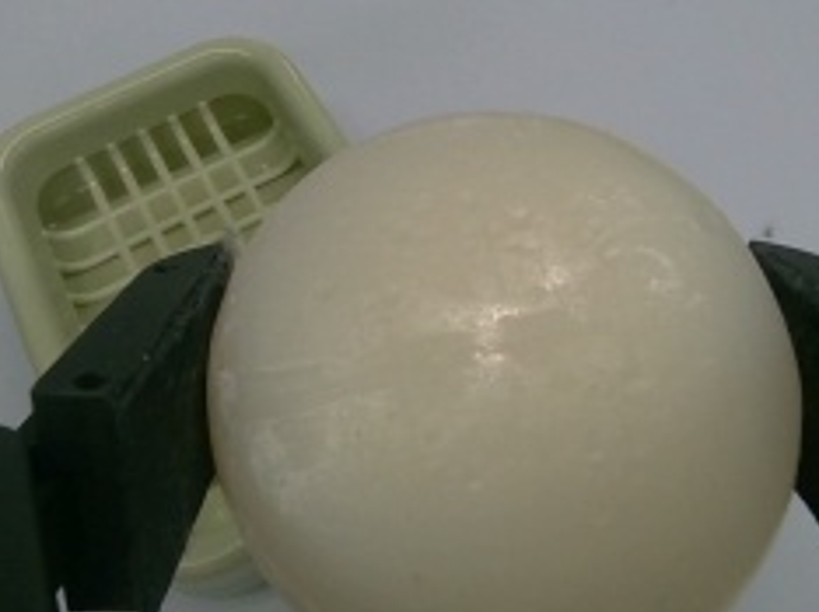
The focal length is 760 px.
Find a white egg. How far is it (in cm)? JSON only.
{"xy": [505, 372], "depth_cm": 7.1}
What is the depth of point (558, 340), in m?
0.072
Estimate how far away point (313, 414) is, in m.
0.073
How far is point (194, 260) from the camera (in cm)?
9.1
